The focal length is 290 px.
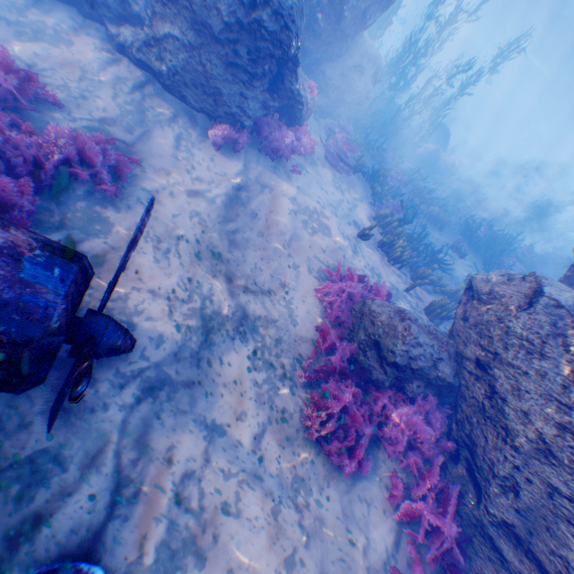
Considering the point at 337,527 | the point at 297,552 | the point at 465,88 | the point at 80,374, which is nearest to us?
the point at 80,374

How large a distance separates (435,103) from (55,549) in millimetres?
28839

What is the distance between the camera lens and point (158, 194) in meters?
5.89

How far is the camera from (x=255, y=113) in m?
7.49

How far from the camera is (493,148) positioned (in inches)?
2208

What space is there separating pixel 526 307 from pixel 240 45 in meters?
7.42

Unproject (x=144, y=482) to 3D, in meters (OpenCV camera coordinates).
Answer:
(-1.66, 2.28, 3.35)

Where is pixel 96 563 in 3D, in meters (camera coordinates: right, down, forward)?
(-1.85, 2.69, 2.79)

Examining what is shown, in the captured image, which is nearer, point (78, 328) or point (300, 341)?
point (78, 328)

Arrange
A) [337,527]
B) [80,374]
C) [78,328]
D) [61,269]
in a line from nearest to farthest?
[80,374], [61,269], [78,328], [337,527]

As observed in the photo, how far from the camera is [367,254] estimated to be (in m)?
8.86

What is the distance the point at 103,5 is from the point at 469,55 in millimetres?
51000

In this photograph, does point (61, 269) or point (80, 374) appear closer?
point (80, 374)

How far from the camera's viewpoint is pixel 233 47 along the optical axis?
605 cm

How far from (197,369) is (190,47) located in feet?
21.8

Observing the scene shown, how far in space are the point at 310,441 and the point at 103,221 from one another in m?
5.08

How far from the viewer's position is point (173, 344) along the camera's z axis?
4449 mm

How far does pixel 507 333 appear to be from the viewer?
15.4 ft

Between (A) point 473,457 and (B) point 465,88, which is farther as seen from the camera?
(B) point 465,88

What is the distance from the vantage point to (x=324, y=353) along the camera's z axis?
19.1 feet

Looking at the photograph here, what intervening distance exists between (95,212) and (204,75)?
13.1ft

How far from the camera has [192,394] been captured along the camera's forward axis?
422cm

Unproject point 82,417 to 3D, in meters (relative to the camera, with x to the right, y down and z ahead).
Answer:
(-2.39, 1.53, 3.37)
